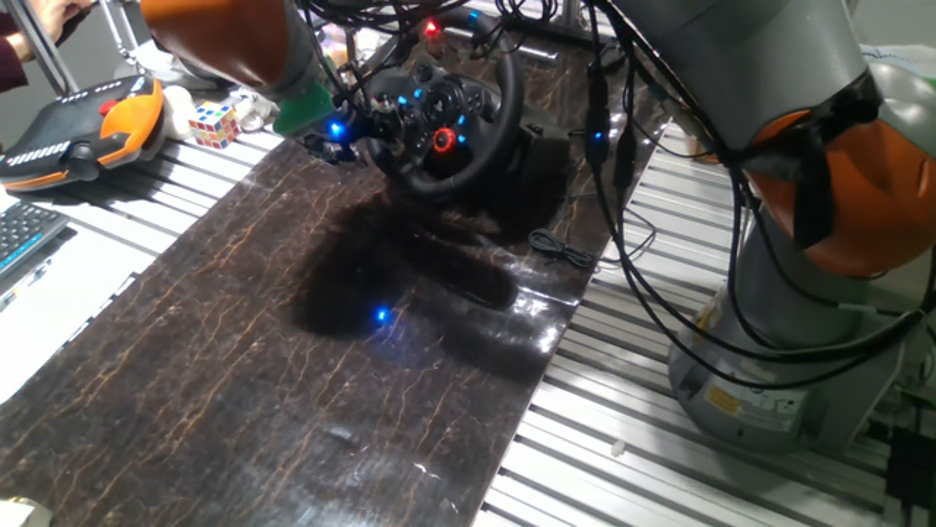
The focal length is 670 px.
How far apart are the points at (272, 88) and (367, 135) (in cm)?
20.4
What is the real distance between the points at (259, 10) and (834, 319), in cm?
62.4
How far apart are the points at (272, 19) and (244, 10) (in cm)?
3.8
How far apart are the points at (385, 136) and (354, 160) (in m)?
0.066
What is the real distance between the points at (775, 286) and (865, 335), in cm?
9.1
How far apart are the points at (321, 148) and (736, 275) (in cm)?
57.3
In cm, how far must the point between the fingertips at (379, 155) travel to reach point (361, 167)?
3.2
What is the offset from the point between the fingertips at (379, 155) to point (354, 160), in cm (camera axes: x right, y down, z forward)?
-3.3, 1.1, -2.7
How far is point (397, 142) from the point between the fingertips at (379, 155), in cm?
4.4
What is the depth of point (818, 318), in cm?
63.7
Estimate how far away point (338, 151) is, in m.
0.983
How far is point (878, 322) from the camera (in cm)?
64.0
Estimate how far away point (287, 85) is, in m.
0.752
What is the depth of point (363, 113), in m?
0.896
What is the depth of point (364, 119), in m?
0.912
